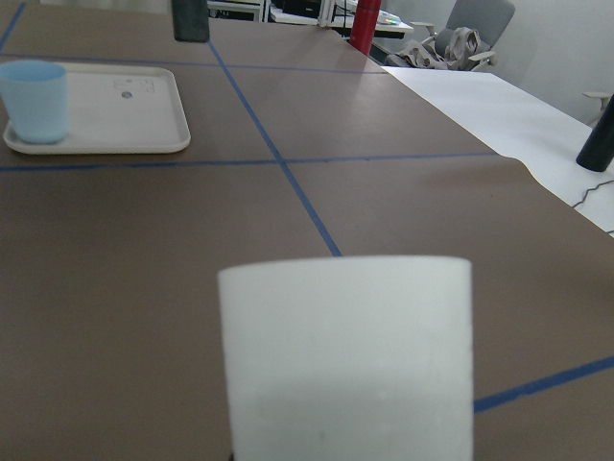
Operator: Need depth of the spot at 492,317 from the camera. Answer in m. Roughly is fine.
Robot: 0.44 meters.
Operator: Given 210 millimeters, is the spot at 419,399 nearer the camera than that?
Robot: Yes.
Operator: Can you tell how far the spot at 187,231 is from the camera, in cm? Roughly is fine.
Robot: 47 centimeters.
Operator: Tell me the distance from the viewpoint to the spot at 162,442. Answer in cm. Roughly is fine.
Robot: 29 centimeters.
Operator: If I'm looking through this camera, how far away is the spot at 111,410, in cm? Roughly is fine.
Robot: 30 centimeters.
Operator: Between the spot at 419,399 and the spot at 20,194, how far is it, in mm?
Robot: 501 millimeters.
